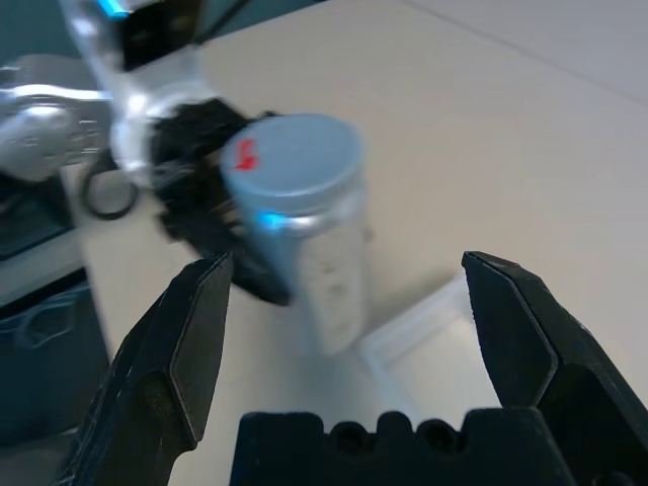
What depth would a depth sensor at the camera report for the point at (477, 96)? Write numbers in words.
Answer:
Fifty-one centimetres
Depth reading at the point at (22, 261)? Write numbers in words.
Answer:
One hundred nineteen centimetres
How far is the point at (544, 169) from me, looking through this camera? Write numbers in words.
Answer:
Forty centimetres
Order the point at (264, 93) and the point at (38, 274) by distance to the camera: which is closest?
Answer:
The point at (264, 93)
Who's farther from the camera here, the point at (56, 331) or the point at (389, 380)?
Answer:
The point at (56, 331)
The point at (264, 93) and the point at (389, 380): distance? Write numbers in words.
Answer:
Forty-four centimetres
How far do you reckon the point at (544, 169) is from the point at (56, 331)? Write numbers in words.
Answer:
One hundred thirty-two centimetres
